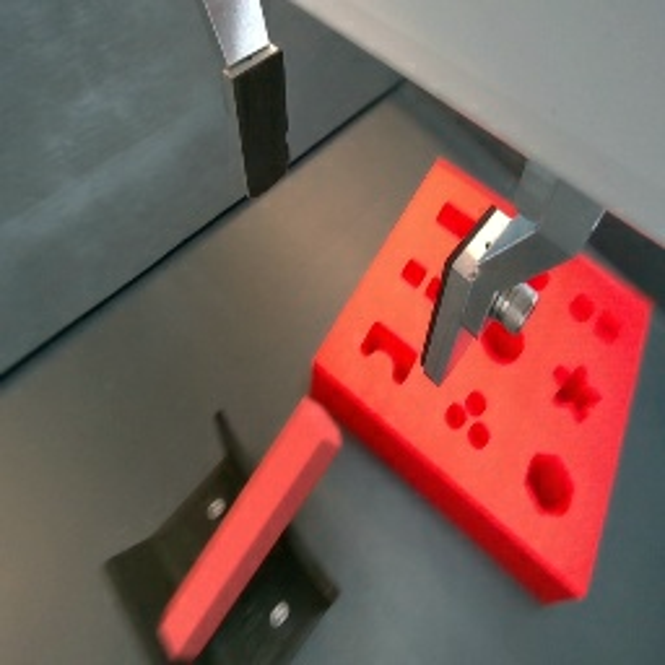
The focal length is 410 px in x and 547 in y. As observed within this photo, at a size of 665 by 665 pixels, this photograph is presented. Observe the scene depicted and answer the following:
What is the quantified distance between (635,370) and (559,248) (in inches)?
13.42

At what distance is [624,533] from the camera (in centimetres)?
34.5

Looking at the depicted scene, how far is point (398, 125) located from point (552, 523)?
387 millimetres

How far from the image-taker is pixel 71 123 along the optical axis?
0.358 m

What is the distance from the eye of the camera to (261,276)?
41.4cm

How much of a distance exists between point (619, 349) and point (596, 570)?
14.4 centimetres

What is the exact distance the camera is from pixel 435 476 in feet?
1.013

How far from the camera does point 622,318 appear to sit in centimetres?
37.0

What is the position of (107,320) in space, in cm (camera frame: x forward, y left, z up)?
(38.1, 20.5, 0.8)

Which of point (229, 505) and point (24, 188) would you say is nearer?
point (229, 505)

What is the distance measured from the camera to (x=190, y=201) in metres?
0.415

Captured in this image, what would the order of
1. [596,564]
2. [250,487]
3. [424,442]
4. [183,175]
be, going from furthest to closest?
[183,175]
[596,564]
[424,442]
[250,487]

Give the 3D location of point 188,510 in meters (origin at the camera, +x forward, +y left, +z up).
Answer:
(0.316, 0.107, -0.105)

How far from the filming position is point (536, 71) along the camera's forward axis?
6.9cm

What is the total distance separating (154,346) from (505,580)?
0.337m

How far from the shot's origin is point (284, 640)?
0.945 ft

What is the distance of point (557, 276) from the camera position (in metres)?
0.383

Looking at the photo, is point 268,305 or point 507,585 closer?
point 507,585

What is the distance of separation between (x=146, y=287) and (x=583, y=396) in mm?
406

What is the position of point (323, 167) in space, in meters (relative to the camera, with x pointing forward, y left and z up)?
(0.480, 0.002, 0.147)

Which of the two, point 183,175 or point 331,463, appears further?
point 183,175

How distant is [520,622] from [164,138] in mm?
449

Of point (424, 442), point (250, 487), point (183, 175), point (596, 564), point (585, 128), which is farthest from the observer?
point (183, 175)
